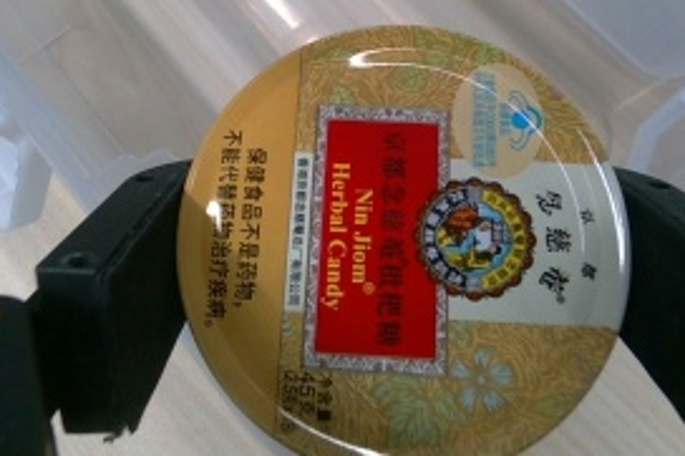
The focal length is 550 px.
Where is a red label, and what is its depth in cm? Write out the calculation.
Position in the image: (376, 296)
Edges: (374, 353), (385, 121)
Size in pixels = sqrt((385 - 374)^2 + (353 - 121)^2) = 232 px
True size: about 3.1 cm
Depth = focal length * true size / size in pixels = 550 * 3.1 / 232 = 7.3 cm
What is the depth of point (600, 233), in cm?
7.2
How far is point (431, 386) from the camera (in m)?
0.069
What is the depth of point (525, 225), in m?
0.073
